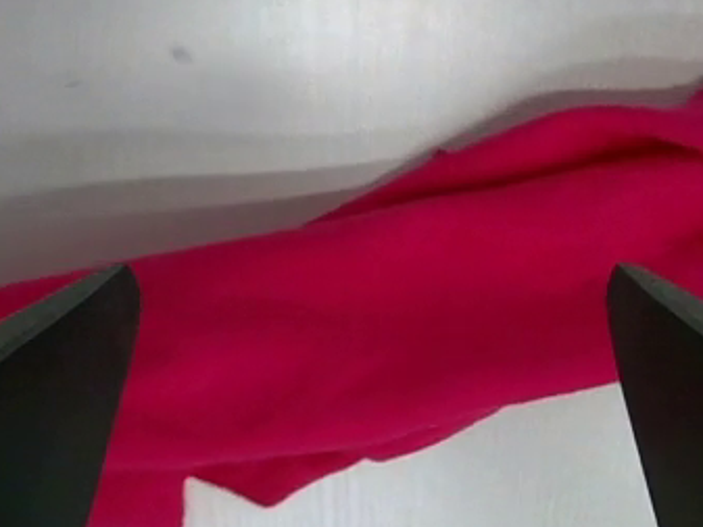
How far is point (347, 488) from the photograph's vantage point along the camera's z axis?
0.325 meters

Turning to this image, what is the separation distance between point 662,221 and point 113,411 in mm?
219

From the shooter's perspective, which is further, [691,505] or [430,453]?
[430,453]

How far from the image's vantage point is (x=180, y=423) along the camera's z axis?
25.4cm

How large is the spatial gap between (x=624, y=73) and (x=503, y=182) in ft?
0.232

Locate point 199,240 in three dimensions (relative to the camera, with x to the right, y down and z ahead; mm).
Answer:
(-50, -8, 271)

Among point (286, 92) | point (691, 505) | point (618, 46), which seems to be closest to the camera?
point (691, 505)

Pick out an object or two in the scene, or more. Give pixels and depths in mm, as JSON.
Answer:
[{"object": "shirt", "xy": [541, 282], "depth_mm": 289}]

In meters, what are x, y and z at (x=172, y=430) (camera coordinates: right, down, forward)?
(-0.054, 0.050, 0.254)

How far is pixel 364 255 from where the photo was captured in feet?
0.872

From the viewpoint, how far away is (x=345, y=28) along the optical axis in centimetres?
26.0

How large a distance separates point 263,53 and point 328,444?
128 millimetres

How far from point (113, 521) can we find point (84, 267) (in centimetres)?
8.8

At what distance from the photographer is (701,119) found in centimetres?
27.9

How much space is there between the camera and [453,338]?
28.0 cm

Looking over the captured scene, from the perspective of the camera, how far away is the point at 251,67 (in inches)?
10.05

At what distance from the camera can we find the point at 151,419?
25.1 centimetres

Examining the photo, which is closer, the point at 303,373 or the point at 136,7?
the point at 136,7
